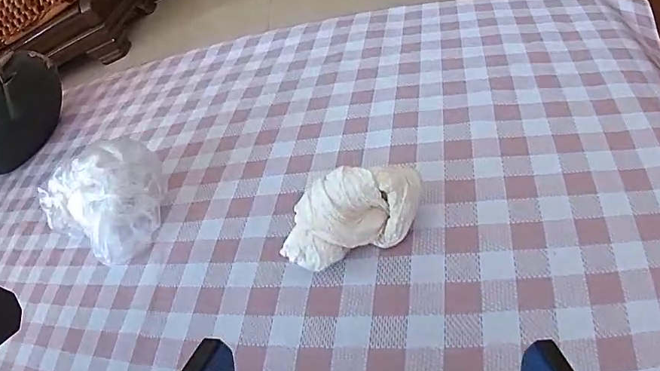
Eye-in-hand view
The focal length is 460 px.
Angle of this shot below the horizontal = 42 degrees
